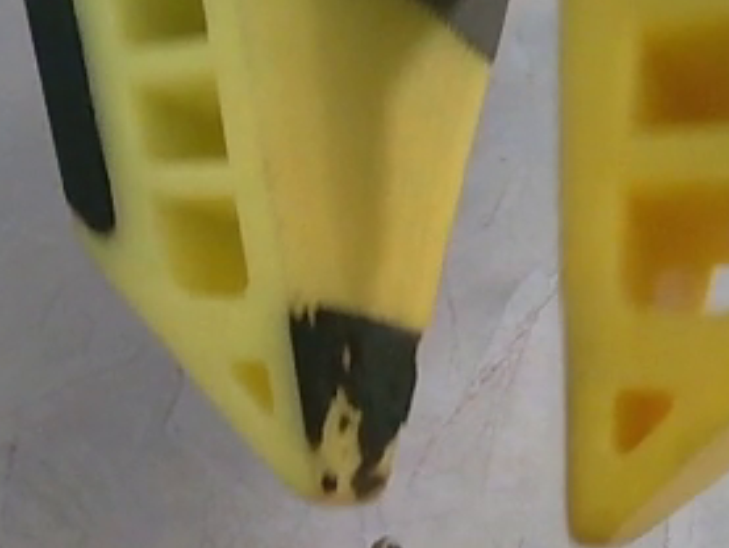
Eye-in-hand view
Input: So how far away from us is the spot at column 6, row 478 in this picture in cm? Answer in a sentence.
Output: Along the camera's viewing axis, the spot at column 6, row 478 is 29.3 cm out.
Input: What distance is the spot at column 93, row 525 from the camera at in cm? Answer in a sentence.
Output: The depth of the spot at column 93, row 525 is 28.0 cm.
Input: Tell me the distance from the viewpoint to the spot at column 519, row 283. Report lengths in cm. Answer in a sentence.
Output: The photo places the spot at column 519, row 283 at a depth of 31.5 cm.
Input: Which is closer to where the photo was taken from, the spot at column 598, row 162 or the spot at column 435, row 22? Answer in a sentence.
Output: Between the spot at column 435, row 22 and the spot at column 598, row 162, the nearer to the camera turns out to be the spot at column 598, row 162.
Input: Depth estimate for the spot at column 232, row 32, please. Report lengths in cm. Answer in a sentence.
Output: The depth of the spot at column 232, row 32 is 9.2 cm.
